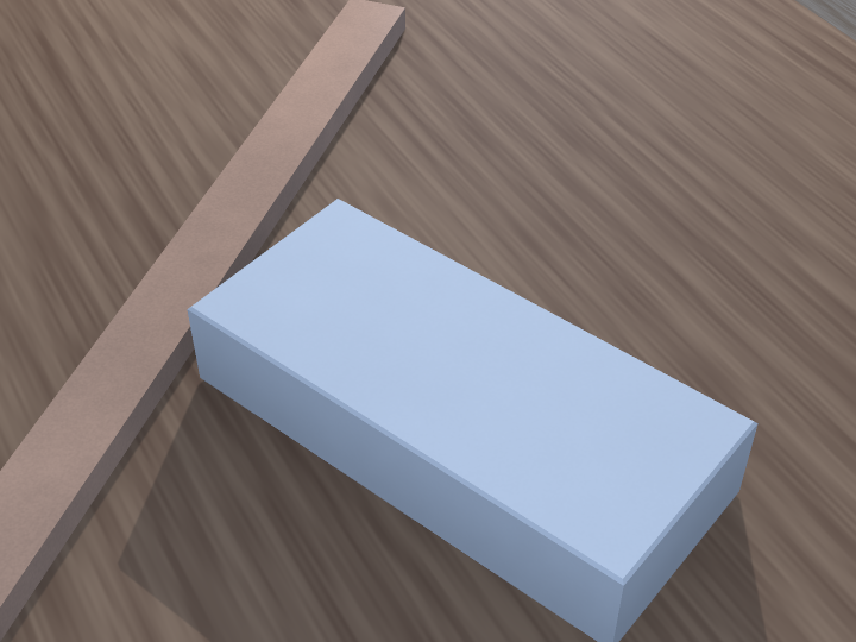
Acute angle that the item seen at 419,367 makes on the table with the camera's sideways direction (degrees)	39
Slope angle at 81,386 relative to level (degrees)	0
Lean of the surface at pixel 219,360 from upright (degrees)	0
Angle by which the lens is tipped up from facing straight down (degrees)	45
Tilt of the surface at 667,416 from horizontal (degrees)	0
